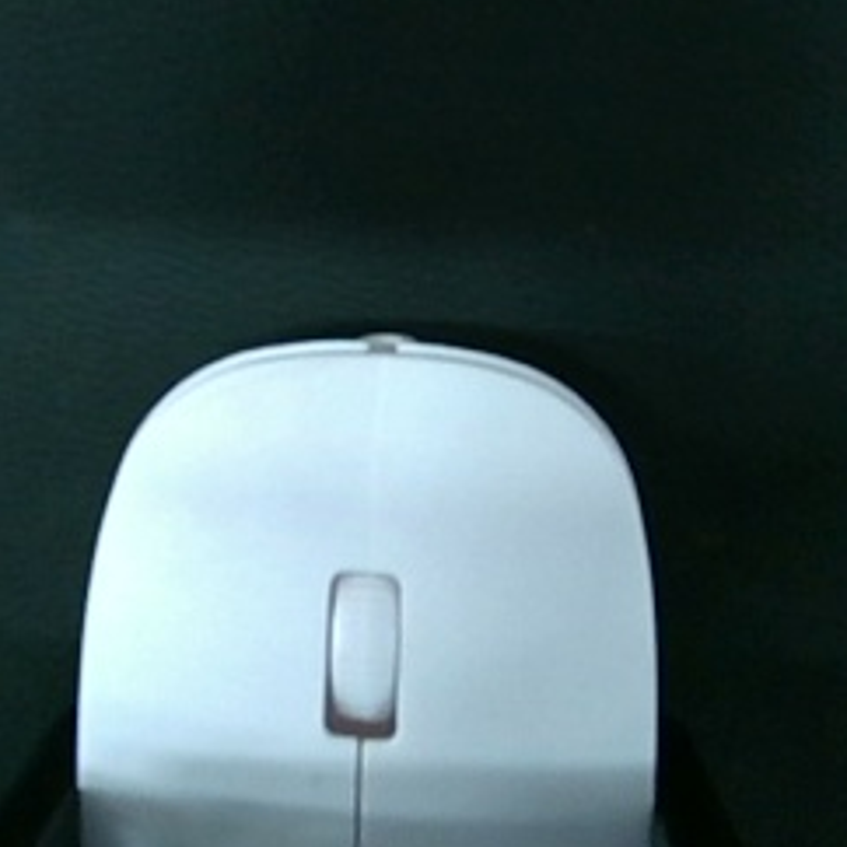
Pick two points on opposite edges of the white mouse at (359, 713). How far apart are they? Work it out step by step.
True size ≈ 6.0 cm
Edge pixels: (82, 713), (656, 713)
Size in the image = 656 - 82 = 574 px
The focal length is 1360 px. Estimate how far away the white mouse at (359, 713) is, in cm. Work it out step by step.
Distance = focal length * true size / size in the image = 1360 * 6.0 / 574 = 14.2 cm
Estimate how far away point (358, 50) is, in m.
0.142
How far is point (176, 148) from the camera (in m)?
0.147
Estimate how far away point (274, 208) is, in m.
0.148
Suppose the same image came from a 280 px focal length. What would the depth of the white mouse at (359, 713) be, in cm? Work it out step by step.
Distance = focal length * true size / size in the image = 280 * 6.0 / 574 = 2.9 cm
